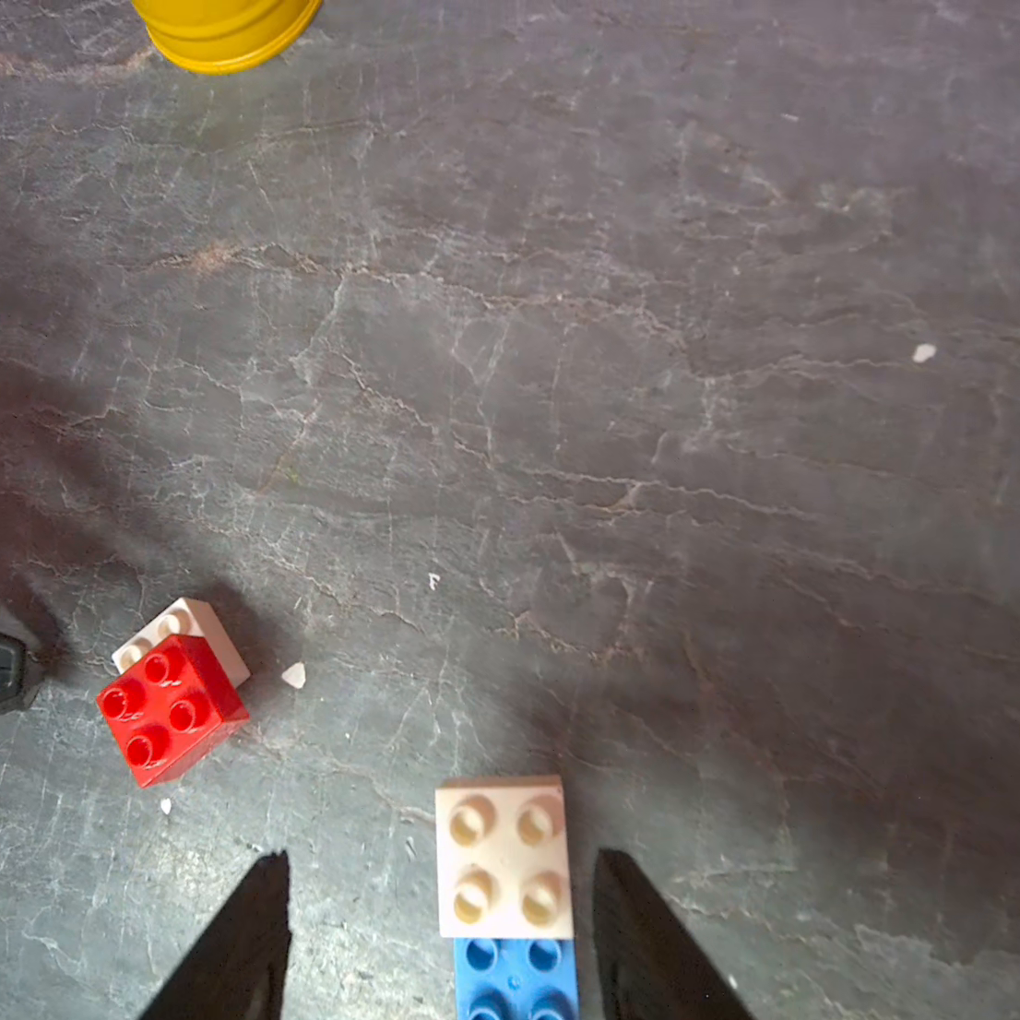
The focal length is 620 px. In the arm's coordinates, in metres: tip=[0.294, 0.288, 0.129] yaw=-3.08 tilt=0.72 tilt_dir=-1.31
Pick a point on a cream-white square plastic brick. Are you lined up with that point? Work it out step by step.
Cream-white square plastic brick: pixel (502, 816)
Where the gripper would land, going straight down: (477, 828)
Error right in the image ≈ 0.005 m
Error up in the image ≈ 0.003 m
Image right, in the arm's axes = (cos(yaw), sin(yaw)) = (cos(-3.08), sin(-3.08)) = (-0.998, -0.062)
Image up, in the arm's axes = (-sin(yaw), cos(yaw)) = (0.062, -0.998)
Move = error right · image right + error up · image up = 0.005 · (-0.998, -0.062) + 0.003 · (0.062, -0.998) = (-0.005, -0.003) m
New position = tip + move = (0.294, 0.288) + (-0.005, -0.003) = (0.289, 0.285) m
Length of the move = √((-0.005)² + (-0.003)²) = 0.006 m
Lined up (within 0.02 m)? 0.006 < 0.02, so yes
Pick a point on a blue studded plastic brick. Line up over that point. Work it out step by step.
Blue studded plastic brick: pixel (514, 974)
Where the gripper would land, going straight down: (477, 828)
Error right in the image ≈ 0.007 m
Error up in the image ≈ -0.036 m
Image right, in the arm's axes = (cos(yaw), sin(yaw)) = (cos(-3.08), sin(-3.08)) = (-0.998, -0.062)
Image up, in the arm's axes = (-sin(yaw), cos(yaw)) = (0.062, -0.998)
Move = error right · image right + error up · image up = 0.007 · (-0.998, -0.062) + (-0.036) · (0.062, -0.998) = (-0.009, 0.035) m
New position = tip + move = (0.294, 0.288) + (-0.009, 0.035) = (0.285, 0.323) m
Length of the move = √((-0.009)² + 0.035²) = 0.036 m
Lined up before the move (within 0.02 m)? 0.036 ≥ 0.02, so no
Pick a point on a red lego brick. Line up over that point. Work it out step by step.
Red lego brick: pixel (170, 708)
Where the gripper would land, going straight down: (477, 828)
Error right in the image ≈ -0.095 m
Error up in the image ≈ 0.025 m
Image right, in the arm's axes = (cos(yaw), sin(yaw)) = (cos(-3.08), sin(-3.08)) = (-0.998, -0.062)
Image up, in the arm's axes = (-sin(yaw), cos(yaw)) = (0.062, -0.998)
Move = error right · image right + error up · image up = -0.095 · (-0.998, -0.062) + 0.025 · (0.062, -0.998) = (0.096, -0.019) m
New position = tip + move = (0.294, 0.288) + (0.096, -0.019) = (0.390, 0.269) m
Length of the move = √(0.096² + (-0.019)²) = 0.098 m
Lined up before the move (within 0.02 m)? 0.098 ≥ 0.02, so no
